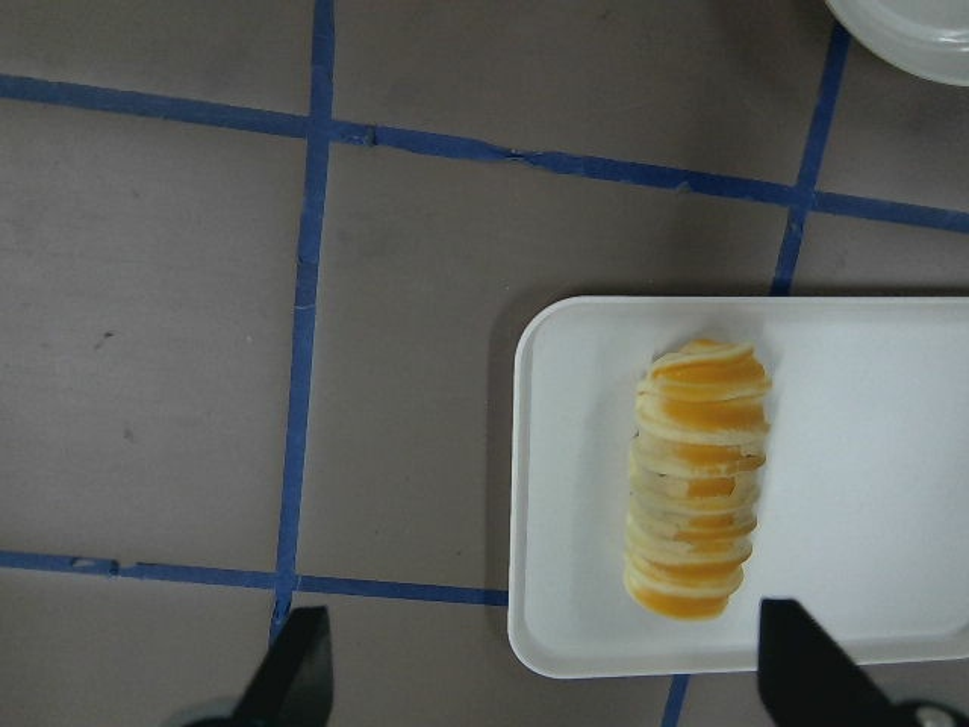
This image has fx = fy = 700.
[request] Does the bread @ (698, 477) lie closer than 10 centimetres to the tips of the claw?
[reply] no
